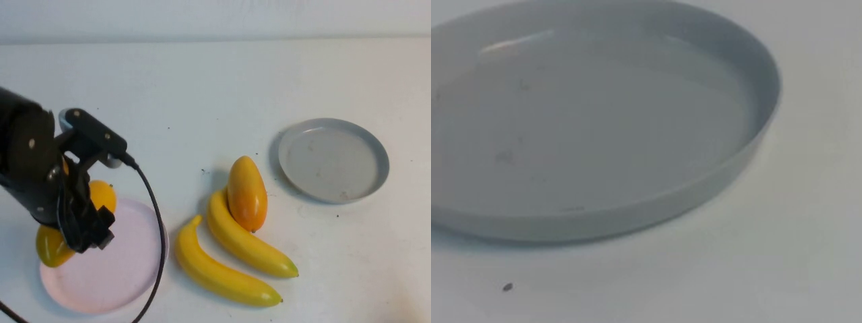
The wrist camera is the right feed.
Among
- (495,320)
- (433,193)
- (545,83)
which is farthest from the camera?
(545,83)

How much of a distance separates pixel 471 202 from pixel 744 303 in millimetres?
122

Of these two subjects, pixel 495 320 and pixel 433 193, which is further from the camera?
pixel 433 193

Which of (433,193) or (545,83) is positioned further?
(545,83)

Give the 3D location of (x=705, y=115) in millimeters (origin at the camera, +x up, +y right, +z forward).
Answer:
(20, 26, 425)

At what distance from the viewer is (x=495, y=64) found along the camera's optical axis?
47.2cm

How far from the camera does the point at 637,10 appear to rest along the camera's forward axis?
0.49m

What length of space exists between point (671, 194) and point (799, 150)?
7.6cm

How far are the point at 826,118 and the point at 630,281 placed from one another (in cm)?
13.5

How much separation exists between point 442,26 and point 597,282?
192 millimetres

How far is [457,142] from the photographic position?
16.46 inches

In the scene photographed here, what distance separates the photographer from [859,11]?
50.7cm

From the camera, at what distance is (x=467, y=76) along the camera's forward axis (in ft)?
1.52

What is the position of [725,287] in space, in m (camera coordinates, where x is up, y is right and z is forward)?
(-0.045, 0.028, 0.335)

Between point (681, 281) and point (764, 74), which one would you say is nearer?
point (681, 281)

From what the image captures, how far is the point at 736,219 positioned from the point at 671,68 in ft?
0.39

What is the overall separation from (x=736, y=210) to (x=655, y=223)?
3.2 cm

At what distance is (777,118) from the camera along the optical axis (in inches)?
16.70

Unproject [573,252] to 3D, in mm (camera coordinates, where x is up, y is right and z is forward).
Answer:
(-34, -27, 354)

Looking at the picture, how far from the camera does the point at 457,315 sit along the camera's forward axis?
0.33 metres

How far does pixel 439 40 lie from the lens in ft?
1.55

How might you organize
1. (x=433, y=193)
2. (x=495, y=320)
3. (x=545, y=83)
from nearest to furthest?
(x=495, y=320) < (x=433, y=193) < (x=545, y=83)

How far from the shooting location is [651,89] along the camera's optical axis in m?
0.45
